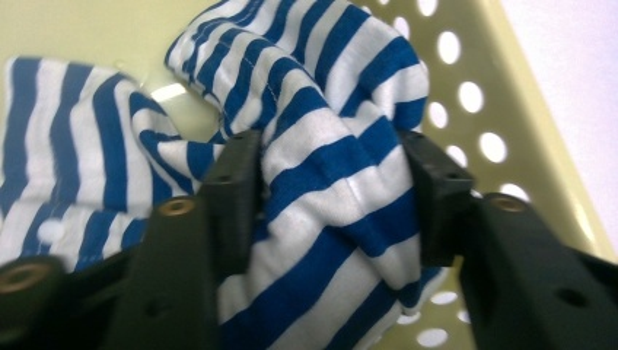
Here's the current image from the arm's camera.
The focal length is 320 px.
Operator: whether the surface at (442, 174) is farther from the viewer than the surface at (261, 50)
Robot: No
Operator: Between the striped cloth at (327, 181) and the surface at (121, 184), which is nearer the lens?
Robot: The striped cloth at (327, 181)
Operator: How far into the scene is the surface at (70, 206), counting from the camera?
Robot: 0.110 m
